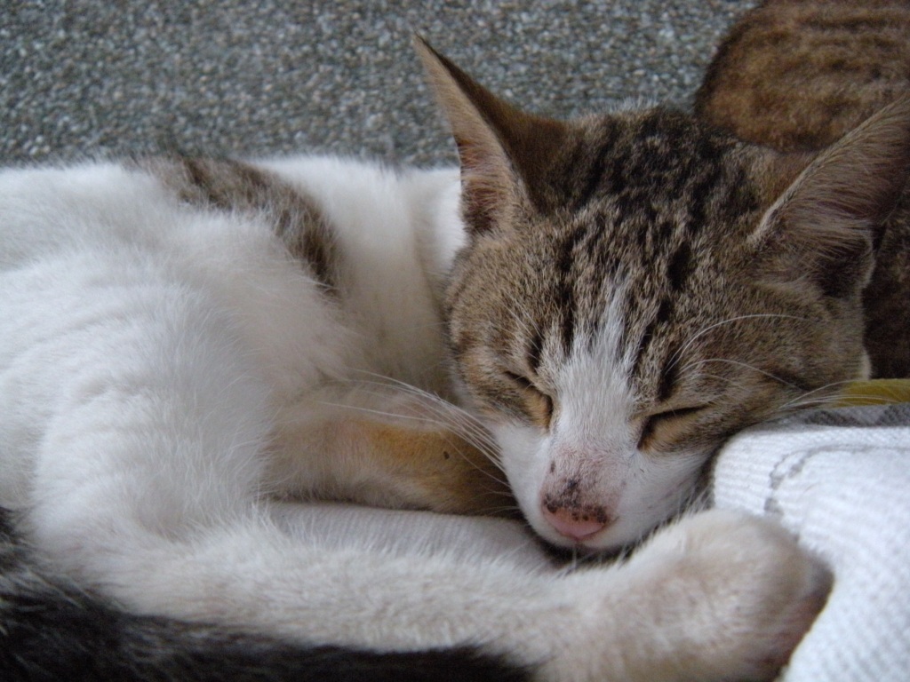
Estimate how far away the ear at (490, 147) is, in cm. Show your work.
Edge pixels: (417, 34), (473, 237)
True size ≈ 5.7 cm
Apparent size = sqrt((473 - 417)^2 + (237 - 34)^2) = 211 px
Focal length ≈ 920 px
Distance from the camera = focal length * true size / apparent size = 920 * 5.7 / 211 = 24.9 cm
